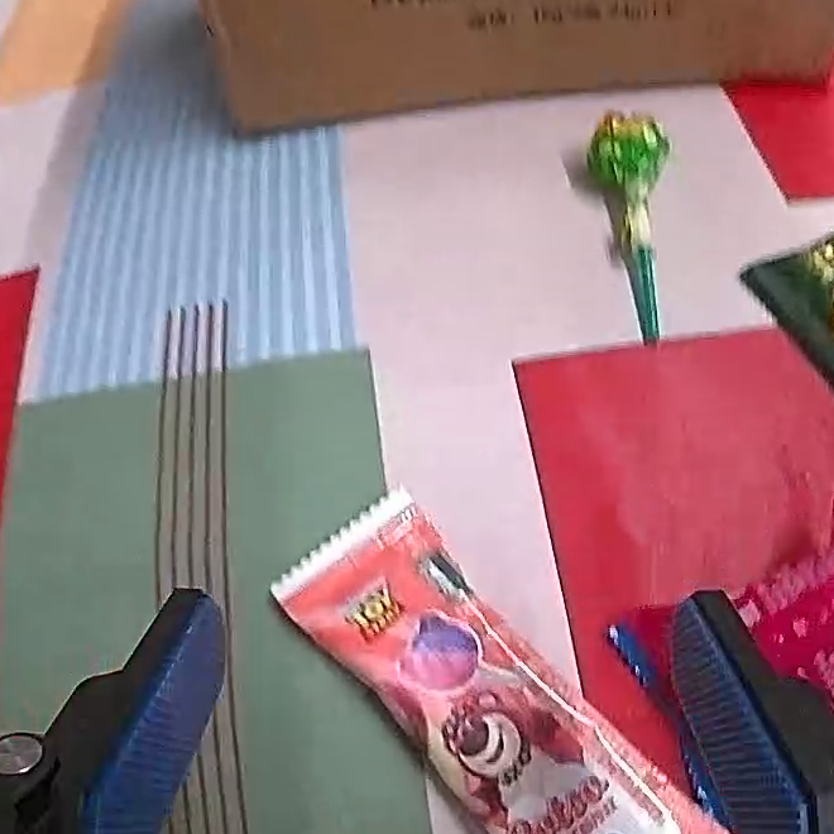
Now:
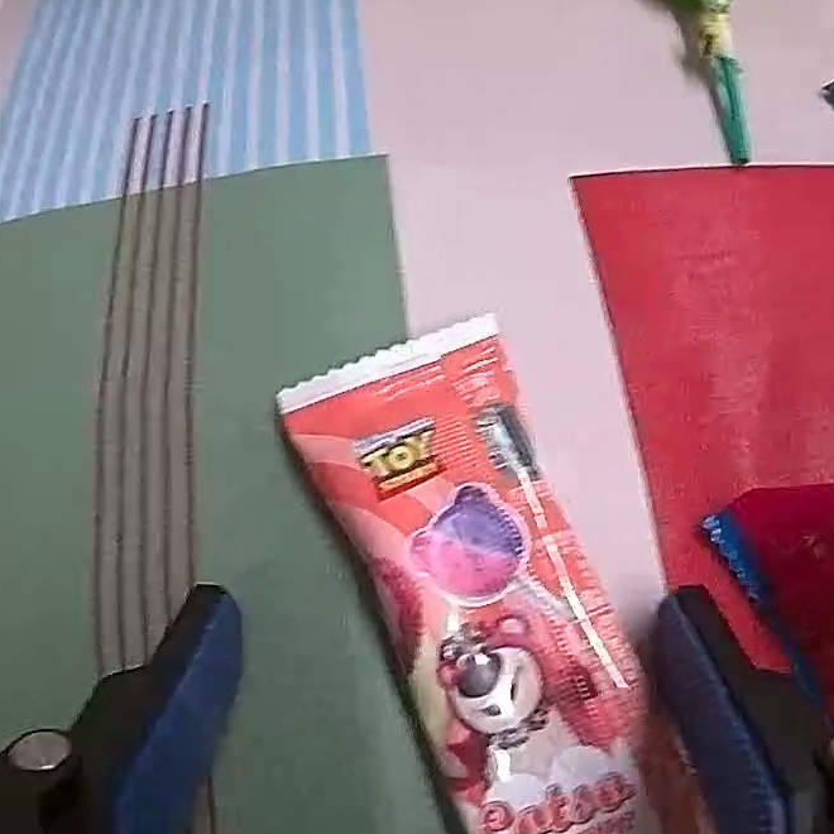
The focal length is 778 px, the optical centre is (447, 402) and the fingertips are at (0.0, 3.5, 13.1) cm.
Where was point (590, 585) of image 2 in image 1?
[533, 656]
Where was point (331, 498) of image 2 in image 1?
[334, 651]
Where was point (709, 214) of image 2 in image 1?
[626, 387]
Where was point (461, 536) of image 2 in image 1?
[432, 649]
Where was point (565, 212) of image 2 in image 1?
[509, 394]
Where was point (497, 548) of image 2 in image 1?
[458, 650]
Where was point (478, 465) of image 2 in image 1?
[428, 598]
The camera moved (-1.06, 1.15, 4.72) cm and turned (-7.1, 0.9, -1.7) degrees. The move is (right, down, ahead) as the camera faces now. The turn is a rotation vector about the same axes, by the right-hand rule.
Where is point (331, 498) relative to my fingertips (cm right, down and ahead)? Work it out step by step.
Same point in image 1: (334, 651)
Lens distortion: too large to triangulate
Estimated depth ≈ 12.3 cm
Right of the camera = (x − centre x) × depth ÷ focal length = (331 − 447) × 12.3 ÷ 778 = -1.8 cm
Down from the camera = (y − centre y) × depth ÷ focal length = (498 − 402) × 12.3 ÷ 778 = 1.5 cm
Offset = (right, down, depth) − fingertips = (-1.8, 1.5, 12.3) − (0.0, 3.5, 13.1) = (-1.8, -2.0, -0.8) cm
Would closing now pinch that exact spot? no
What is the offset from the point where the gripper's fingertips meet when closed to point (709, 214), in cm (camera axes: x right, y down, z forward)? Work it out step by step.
Same point in image 1: (626, 387)
Lens distortion: too large to triangulate
Estimated depth ≈ 15.2 cm
Right of the camera ≈ 5.5 cm
Down from the camera ≈ -3.9 cm
Offset = (right, down, depth) − fingertips = (5.5, -3.9, 15.2) − (0.0, 3.5, 13.1) = (5.5, -7.4, 2.1) cm
Would closing now pinch that exact spot? no
